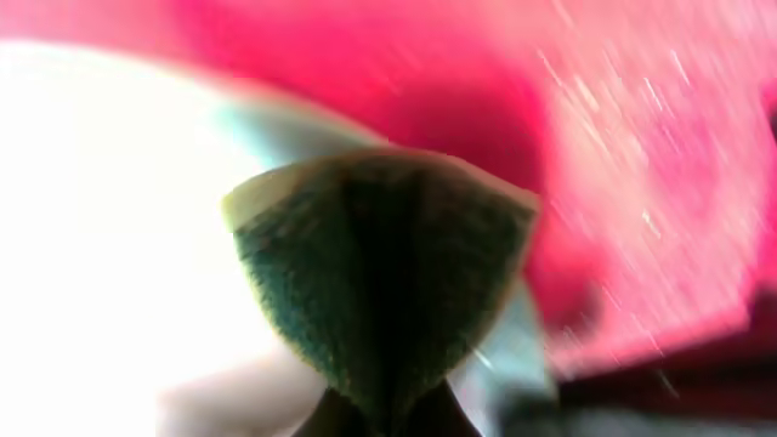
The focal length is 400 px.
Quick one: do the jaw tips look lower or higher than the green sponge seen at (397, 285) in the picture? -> lower
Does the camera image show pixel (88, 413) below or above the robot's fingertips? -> below
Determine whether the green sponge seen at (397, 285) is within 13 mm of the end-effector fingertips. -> nope
